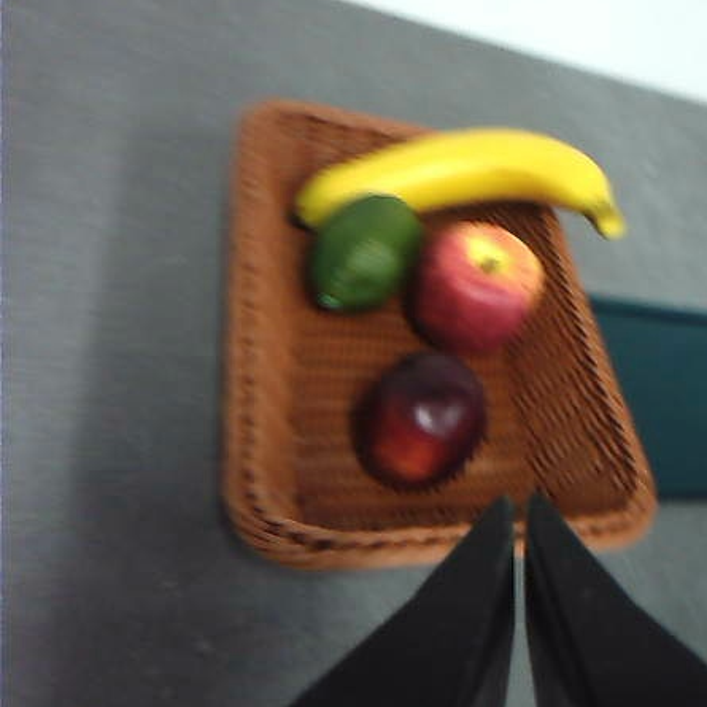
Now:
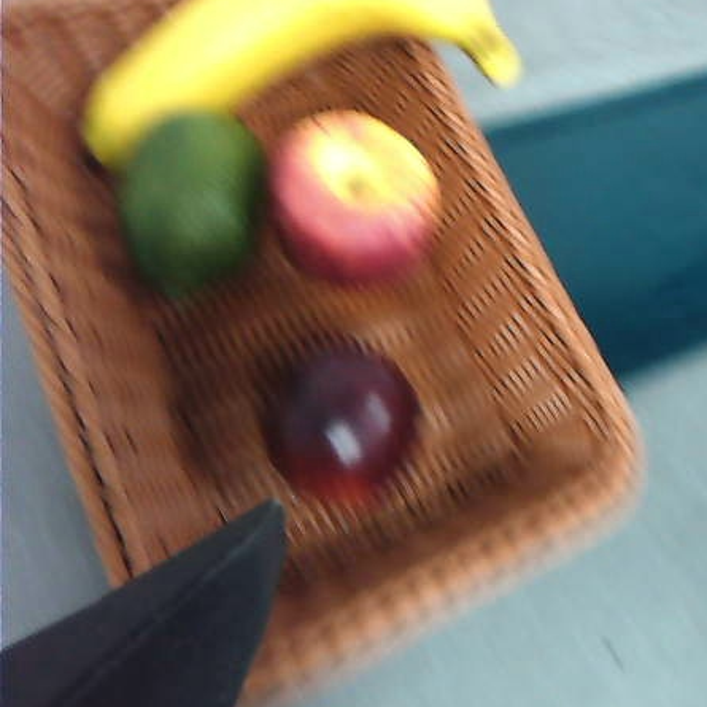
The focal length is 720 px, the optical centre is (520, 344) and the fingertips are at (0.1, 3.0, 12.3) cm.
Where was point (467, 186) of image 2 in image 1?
[559, 305]
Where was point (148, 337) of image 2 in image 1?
[296, 334]
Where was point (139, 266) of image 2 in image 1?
[313, 280]
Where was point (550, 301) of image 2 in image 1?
[607, 389]
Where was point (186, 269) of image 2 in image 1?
[348, 287]
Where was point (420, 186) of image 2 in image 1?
[533, 281]
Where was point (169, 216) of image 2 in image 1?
[352, 247]
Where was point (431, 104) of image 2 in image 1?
[548, 249]
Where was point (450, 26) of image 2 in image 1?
[580, 198]
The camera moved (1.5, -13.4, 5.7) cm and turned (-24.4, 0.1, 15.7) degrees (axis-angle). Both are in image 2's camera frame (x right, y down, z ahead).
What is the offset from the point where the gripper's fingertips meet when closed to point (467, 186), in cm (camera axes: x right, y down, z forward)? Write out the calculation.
Match in image 1: (559, 305)
Lens distortion: small
Without the rotation = (559, 305) rotated by (24.4, -0.1, -15.7) degrees = (503, -37)
Shift in y = -37 - 186 = -223 px
Pixels from centre = -37 - 344 = -381 px
Depth = (focal length · move down - pixels from centre · move ahead) / shift = (720 · (-13.4) - (-381) · 5.7) / (-223) = (-9648 - (-2171.7)) / (-223) = -7476.3 / (-223) = 33.5 cm
Right of the camera = (x - centre x) · depth / focal length = (467 - 520) · 33.5 / 720 = -2.5 cm
Down from the camera = (y - centre y) · depth / focal length = (186 - 344) · 33.5 / 720 = -7.4 cm
From the fingertips = (right, down, depth) - fingertips = (-2.5, -7.4, 33.5) - (0.1, 3.0, 12.3) = (-2.6, -10.4, 21.2) cm
If I closed now, would that point be between the fingertips? no
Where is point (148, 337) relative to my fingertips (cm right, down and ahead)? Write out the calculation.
Match in image 1: (296, 334)
Lens distortion: small
Without the rotation = (296, 334) rotated by (24.4, -0.1, -15.7) degrees = (237, 80)
Shift in y = 80 - 337 = -257 px
Pixels from centre = 80 - 344 = -264 px
Depth = (focal length · move down - pixels from centre · move ahead) / shift = (720 · (-13.4) - (-264) · 5.7) / (-257) = (-9648 - (-1504.8)) / (-257) = -8143.2 / (-257) = 31.7 cm
Right of the camera = (x - centre x) · depth / focal length = (148 - 520) · 31.7 / 720 = -16.4 cm
Down from the camera = (y - centre y) · depth / focal length = (337 - 344) · 31.7 / 720 = -0.3 cm
From the fingertips = (right, down, depth) - fingertips = (-16.4, -0.3, 31.7) - (0.1, 3.0, 12.3) = (-16.5, -3.3, 19.4) cm
If I closed now, would that point be between the fingertips? no
